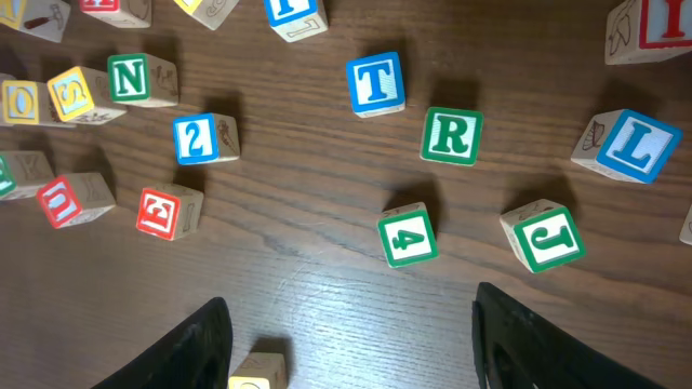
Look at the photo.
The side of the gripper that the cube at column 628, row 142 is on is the right.
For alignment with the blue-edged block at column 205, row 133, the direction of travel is left.
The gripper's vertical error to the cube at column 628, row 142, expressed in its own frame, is 0.021m up.
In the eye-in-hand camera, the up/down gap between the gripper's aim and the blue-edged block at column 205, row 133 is 0.013m up.
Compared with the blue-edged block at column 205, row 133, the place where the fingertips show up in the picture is lower.
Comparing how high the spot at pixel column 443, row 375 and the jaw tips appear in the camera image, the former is lower.
